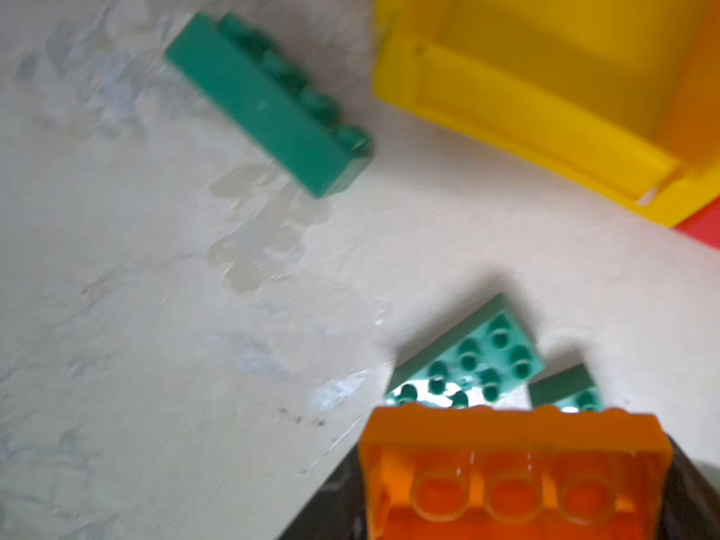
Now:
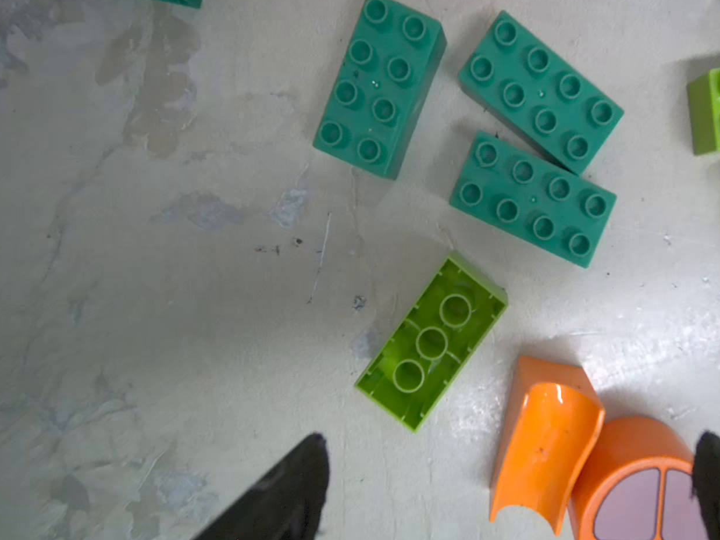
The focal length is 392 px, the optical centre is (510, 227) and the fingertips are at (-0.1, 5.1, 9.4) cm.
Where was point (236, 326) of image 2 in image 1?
[226, 458]
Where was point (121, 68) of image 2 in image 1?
[240, 194]
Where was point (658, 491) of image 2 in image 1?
out of view
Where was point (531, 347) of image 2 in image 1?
out of view
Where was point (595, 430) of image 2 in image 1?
out of view
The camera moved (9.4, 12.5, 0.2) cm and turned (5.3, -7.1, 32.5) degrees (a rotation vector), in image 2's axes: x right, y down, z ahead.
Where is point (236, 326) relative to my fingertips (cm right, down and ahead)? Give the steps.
Match in image 1: (226, 458)
Lens distortion: small
Without the rotation = (226, 458) rotated by (-5.3, 7.1, -32.5) degrees = (450, 602)
Parallax in y = 602 - 326 = 276 px
Pixels from centre = 602 - 227 = 375 px
Depth = (focal length * move down - pixels from centre * move ahead) / parallax = (392 * 12.5 - 375 * 0.2) / 276 = (4900 - 75) / 276 = 4825 / 276 = 17.5 cm
Right of the camera: about -12.2 cm
Down from the camera: about 4.2 cm
From the fingertips = (right, down, depth) - fingertips = (-12.2, 4.2, 17.5) - (-0.1, 5.1, 9.4) = (-12.1, -0.9, 8.1) cm
Would the fingertips close on that exact spot? no
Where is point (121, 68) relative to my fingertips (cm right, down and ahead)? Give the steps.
Match in image 1: (240, 194)
Lens distortion: small
Without the rotation = (240, 194) rotated by (-5.3, 7.1, -32.5) degrees = (333, 358)
Parallax in y = 358 - 68 = 290 px
Pixels from centre = 358 - 227 = 131 px
Depth = (focal length * move down - pixels from centre * move ahead) / parallax = (392 * 12.5 - 131 * 0.2) / 290 = (4900 - 26.2) / 290 = 4873.8 / 290 = 16.8 cm
Right of the camera: about -16.7 cm
Down from the camera: about -6.4 cm
From the fingertips = (right, down, depth) - fingertips = (-16.7, -6.4, 16.8) - (-0.1, 5.1, 9.4) = (-16.6, -11.5, 7.4) cm
Would the fingertips close on that exact spot? no
